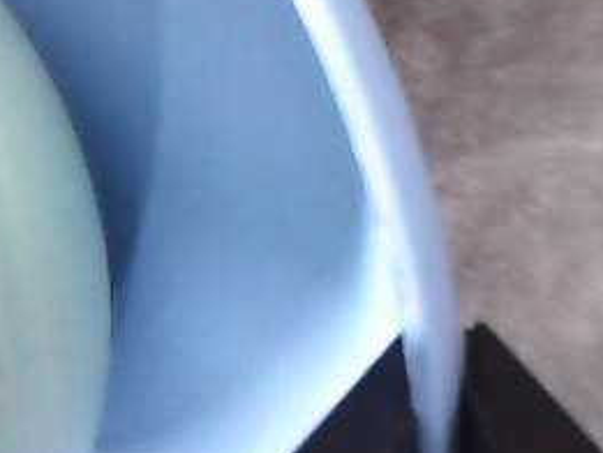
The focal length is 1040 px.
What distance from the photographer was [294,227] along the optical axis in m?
0.172

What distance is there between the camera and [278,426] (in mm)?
182

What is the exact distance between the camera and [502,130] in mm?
174

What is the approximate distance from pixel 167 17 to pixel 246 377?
63 mm

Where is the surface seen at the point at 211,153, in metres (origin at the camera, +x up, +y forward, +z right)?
(0.012, 0.181, -0.015)

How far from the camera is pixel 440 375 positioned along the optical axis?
0.118m

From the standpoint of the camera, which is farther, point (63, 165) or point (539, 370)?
point (539, 370)

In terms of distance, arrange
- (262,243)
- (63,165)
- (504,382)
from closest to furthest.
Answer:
(504,382) → (63,165) → (262,243)

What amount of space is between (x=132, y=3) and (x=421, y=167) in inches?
2.98

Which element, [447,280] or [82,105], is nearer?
[447,280]

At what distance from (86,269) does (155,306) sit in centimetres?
4.1

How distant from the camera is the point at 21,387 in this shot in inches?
5.51

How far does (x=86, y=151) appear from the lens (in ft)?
0.649

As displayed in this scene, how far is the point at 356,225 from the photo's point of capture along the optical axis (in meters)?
0.162

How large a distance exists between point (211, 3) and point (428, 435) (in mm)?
85

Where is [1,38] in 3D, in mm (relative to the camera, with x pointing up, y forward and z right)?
(27, 154, -42)

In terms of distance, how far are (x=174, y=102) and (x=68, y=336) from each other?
0.050 m

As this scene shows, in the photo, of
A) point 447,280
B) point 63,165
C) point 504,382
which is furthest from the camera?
point 63,165

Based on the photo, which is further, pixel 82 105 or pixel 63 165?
pixel 82 105

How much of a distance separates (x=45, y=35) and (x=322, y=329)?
7.6 centimetres

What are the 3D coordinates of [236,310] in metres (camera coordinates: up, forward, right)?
(-0.014, 0.185, -0.011)

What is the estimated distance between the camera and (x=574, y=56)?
164 mm

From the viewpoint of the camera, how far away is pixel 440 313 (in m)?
0.123
